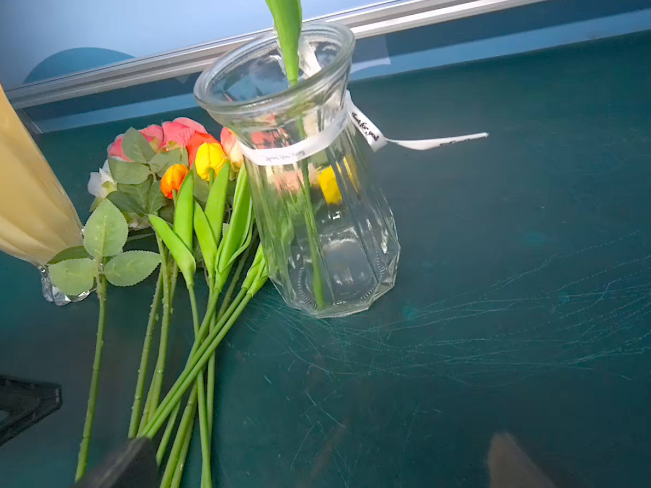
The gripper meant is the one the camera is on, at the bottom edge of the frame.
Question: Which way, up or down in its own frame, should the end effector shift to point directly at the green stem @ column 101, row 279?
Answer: down

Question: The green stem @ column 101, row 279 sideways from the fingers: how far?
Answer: left 21.3cm

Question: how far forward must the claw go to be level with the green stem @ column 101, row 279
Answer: 25.0cm

